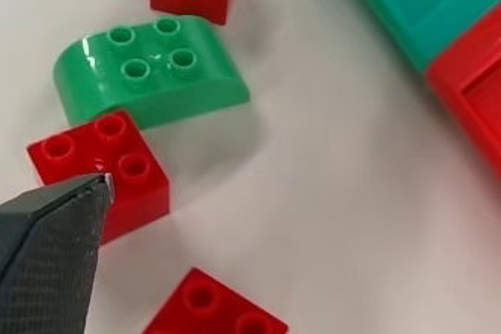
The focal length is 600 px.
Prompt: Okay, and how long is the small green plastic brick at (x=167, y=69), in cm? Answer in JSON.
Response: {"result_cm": 6}

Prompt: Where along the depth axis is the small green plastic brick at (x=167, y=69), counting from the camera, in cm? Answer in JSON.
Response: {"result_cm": 20}

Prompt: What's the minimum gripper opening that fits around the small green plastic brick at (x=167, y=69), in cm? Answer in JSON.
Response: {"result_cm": 3}

